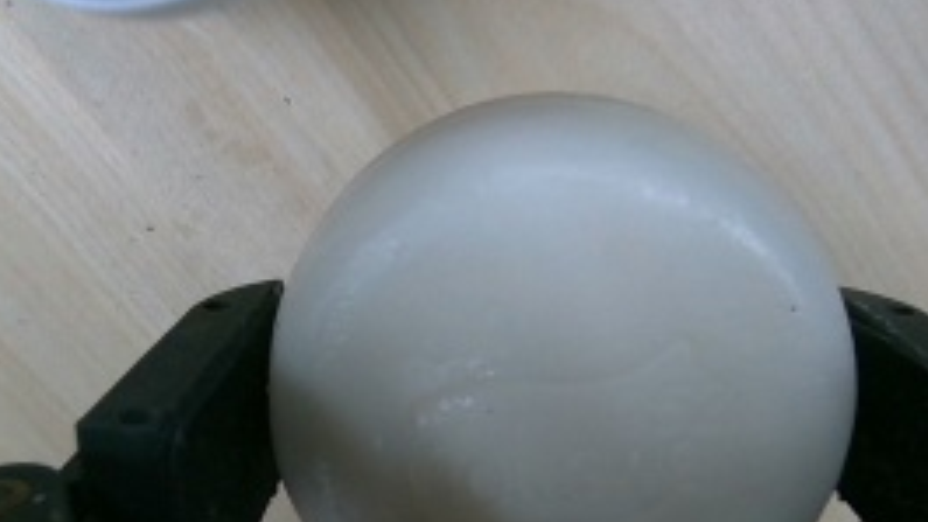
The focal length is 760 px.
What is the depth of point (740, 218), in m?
0.07
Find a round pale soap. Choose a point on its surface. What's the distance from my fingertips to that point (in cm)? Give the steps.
Where the fingertips would meet: pixel (538, 327), depth ≈ 11.2 cm
Round pale soap: pixel (565, 376), depth ≈ 7.5 cm
Forward = object depth - fingertip depth = 7.5 - 11.2 = -3.7 cm
Right of the fingertips ≈ 0.0 cm
Down from the fingertips ≈ 0.3 cm
Straight-line distance = sqrt(forward^2 + right^2 + down^2) = sqrt((-3.7)^2 + 0.0^2 + 0.3^2) = 3.7 cm
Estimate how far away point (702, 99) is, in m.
0.17
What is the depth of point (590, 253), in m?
0.07
